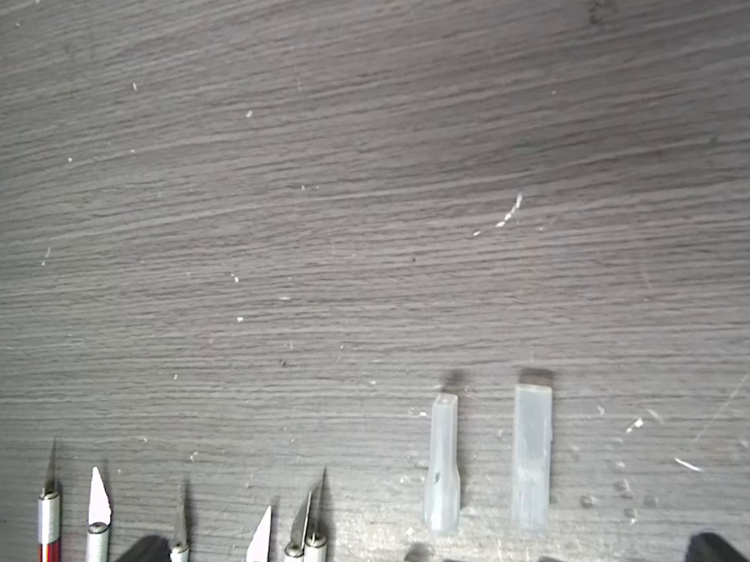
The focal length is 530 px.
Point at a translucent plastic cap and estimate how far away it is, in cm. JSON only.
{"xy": [536, 397], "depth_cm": 17.1}
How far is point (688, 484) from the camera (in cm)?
16.0
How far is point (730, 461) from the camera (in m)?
0.156
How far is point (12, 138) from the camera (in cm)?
23.5
